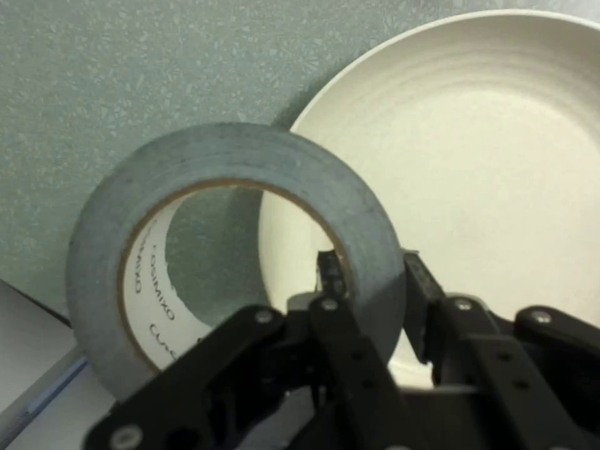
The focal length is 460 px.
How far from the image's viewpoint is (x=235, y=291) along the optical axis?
1.101 ft

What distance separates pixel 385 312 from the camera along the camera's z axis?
15.4cm

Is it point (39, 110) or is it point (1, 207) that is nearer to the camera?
point (39, 110)

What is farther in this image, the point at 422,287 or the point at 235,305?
the point at 235,305

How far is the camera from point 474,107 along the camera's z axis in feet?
0.903

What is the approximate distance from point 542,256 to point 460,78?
12.3cm

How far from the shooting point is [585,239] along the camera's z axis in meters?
0.287

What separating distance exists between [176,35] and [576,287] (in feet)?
0.984

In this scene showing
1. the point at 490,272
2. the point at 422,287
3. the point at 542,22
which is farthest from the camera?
the point at 490,272

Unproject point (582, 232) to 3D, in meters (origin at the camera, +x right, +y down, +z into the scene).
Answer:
(0.172, 0.005, 0.287)

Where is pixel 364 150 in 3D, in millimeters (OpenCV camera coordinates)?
(40, -47, 290)

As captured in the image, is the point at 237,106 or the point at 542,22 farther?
the point at 237,106

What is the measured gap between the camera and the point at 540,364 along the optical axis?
0.119 m

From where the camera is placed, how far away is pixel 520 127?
27.5cm

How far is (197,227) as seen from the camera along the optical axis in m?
0.326

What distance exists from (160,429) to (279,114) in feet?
0.787

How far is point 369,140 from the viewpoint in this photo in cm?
28.8

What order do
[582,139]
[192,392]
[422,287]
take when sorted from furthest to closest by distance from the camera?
1. [582,139]
2. [422,287]
3. [192,392]

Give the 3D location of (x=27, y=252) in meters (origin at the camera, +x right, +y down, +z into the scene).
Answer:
(-0.213, 0.022, 0.350)

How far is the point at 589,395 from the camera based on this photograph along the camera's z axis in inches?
4.31

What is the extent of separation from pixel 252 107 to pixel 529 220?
0.617 ft

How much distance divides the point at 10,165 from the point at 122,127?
9.6 centimetres

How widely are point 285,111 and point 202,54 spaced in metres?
0.064
